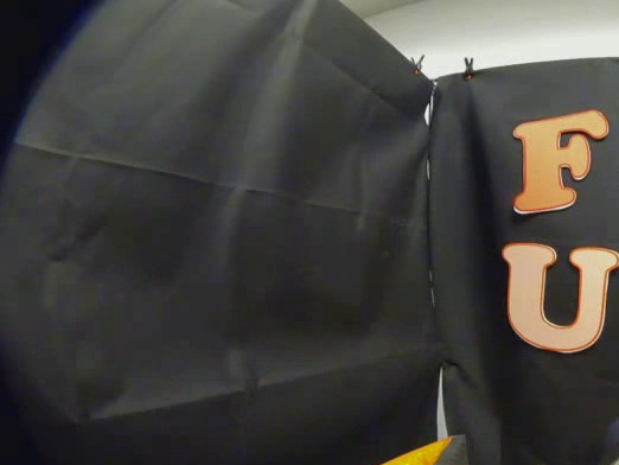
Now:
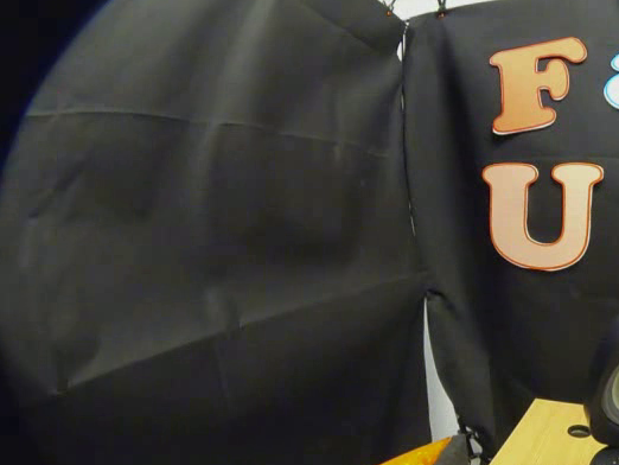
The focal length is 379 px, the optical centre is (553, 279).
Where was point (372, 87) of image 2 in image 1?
[398, 152]
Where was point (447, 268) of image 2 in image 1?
[464, 341]
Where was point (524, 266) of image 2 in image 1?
[539, 346]
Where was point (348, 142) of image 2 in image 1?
[372, 213]
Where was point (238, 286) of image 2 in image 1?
[258, 349]
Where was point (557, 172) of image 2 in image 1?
[575, 256]
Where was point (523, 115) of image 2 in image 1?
[544, 194]
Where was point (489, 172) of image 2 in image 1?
[509, 251]
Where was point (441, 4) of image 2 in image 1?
[468, 64]
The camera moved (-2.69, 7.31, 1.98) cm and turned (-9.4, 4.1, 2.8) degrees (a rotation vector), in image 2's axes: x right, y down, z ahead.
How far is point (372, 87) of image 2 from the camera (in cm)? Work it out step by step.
Match in image 1: (398, 152)
Lens distortion: too large to triangulate
Depth: about 79.7 cm
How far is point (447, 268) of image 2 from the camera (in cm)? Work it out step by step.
Match in image 1: (464, 341)
Lens distortion: too large to triangulate
Depth: about 104.4 cm
